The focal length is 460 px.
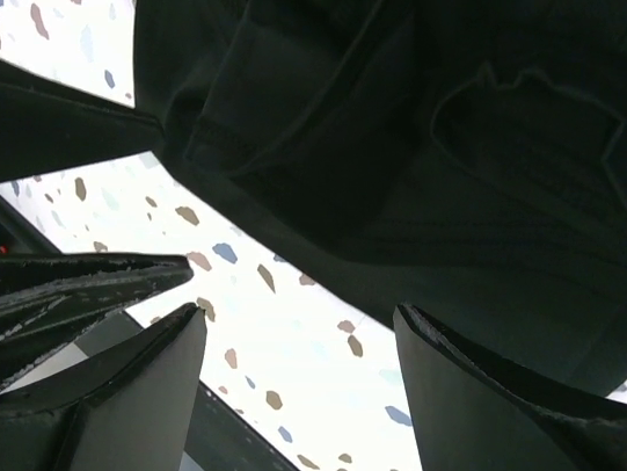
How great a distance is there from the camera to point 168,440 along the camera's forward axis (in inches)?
4.13

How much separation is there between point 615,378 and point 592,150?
8.6 cm

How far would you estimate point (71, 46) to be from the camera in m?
0.260

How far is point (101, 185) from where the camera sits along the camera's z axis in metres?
0.306

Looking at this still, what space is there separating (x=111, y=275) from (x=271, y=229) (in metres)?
0.102

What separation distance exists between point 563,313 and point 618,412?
13.2cm

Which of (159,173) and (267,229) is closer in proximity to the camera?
(267,229)

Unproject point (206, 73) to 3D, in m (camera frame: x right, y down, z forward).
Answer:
(-0.044, -0.066, 0.189)

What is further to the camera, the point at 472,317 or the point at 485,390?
the point at 472,317

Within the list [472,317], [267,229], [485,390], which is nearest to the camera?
[485,390]

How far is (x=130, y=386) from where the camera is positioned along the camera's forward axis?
83 millimetres

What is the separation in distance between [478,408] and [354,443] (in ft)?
0.734

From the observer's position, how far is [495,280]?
16.8cm

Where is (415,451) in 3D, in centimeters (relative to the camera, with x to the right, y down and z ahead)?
(5.7, 12.1, 25.1)

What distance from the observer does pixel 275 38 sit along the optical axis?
14.9cm

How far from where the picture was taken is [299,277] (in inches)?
9.52

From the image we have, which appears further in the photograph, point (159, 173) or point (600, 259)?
point (159, 173)

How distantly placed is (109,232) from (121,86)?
4.65 inches

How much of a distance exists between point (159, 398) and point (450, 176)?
0.111 metres

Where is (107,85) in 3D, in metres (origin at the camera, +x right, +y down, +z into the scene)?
(-0.117, -0.085, 0.258)

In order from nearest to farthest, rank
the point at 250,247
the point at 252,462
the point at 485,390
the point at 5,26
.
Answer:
the point at 485,390 < the point at 250,247 < the point at 5,26 < the point at 252,462

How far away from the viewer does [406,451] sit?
0.840 ft

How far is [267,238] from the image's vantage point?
0.724 feet
